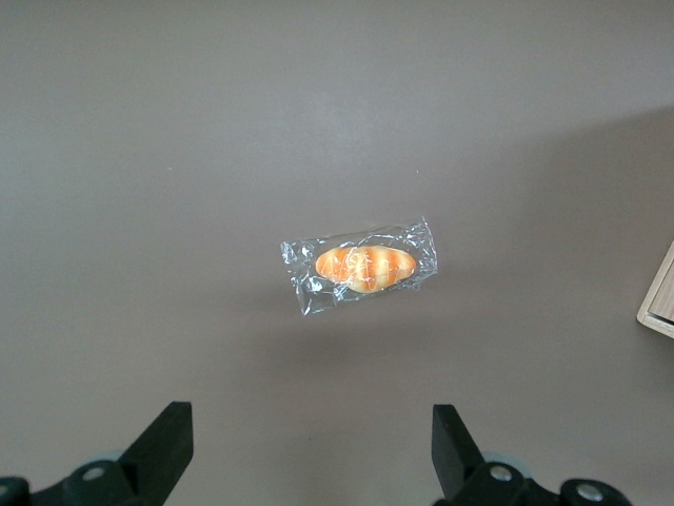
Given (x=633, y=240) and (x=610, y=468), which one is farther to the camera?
(x=610, y=468)

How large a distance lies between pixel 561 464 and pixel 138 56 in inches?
31.75

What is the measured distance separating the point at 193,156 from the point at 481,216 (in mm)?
392

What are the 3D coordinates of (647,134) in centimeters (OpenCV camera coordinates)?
(39.9, -16.1, 52.8)

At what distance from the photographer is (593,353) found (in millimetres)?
568

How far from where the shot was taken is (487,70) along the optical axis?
0.518 meters

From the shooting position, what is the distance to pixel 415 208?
0.545 meters

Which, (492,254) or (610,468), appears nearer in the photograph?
(492,254)

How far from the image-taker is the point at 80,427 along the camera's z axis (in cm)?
59.1

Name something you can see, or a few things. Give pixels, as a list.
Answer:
- cabinet (662, 305)

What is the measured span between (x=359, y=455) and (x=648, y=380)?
0.423 meters

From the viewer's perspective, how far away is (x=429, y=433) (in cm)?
58.3

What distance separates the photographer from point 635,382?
0.573 metres

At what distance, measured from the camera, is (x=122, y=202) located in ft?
1.799

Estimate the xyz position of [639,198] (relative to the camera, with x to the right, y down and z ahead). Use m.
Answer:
(0.399, -0.080, 0.540)

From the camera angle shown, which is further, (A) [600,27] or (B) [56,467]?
(B) [56,467]

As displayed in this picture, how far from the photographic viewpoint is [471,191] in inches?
21.32

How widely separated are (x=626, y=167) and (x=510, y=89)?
18.6 cm
